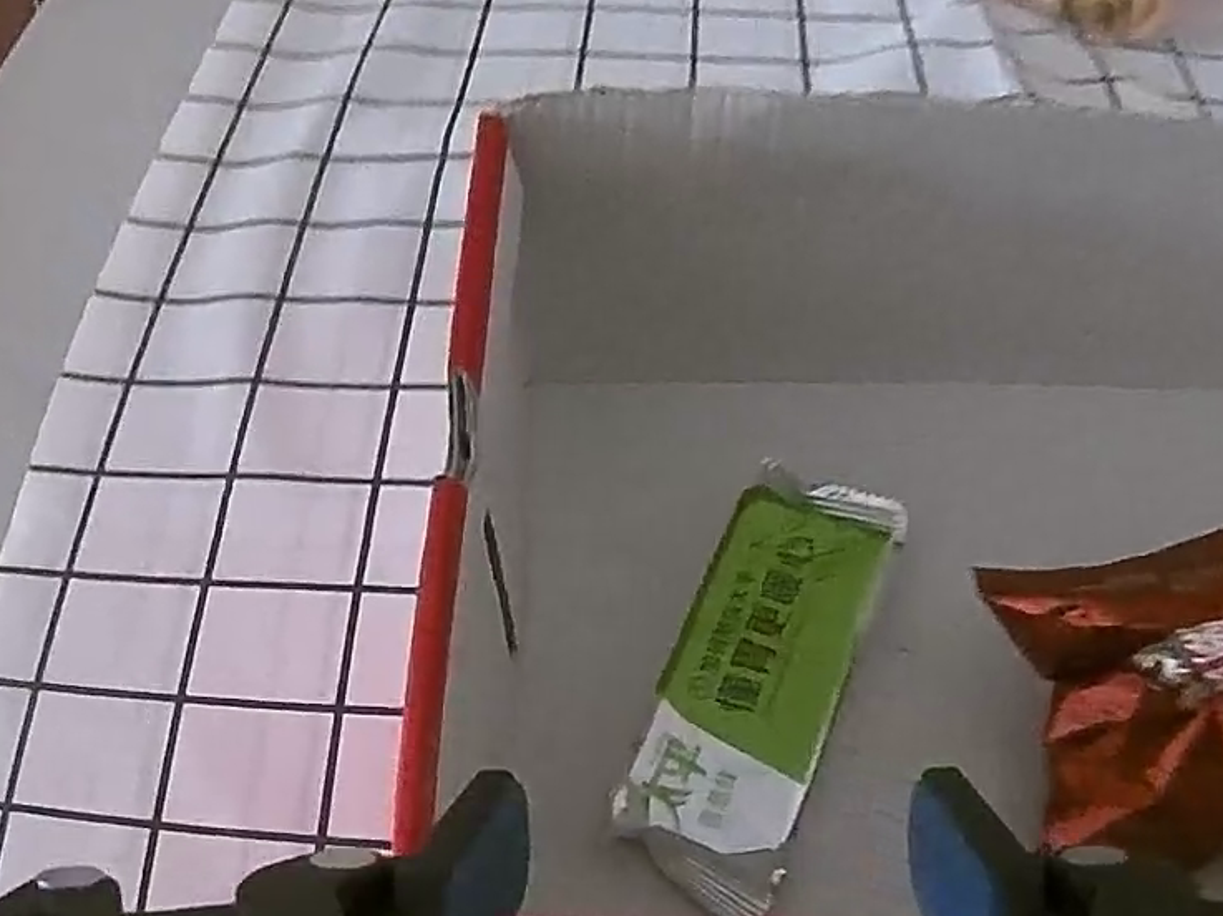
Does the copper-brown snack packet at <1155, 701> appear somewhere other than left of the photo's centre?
Yes
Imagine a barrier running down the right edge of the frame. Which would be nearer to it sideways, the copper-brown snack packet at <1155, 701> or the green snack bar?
The copper-brown snack packet
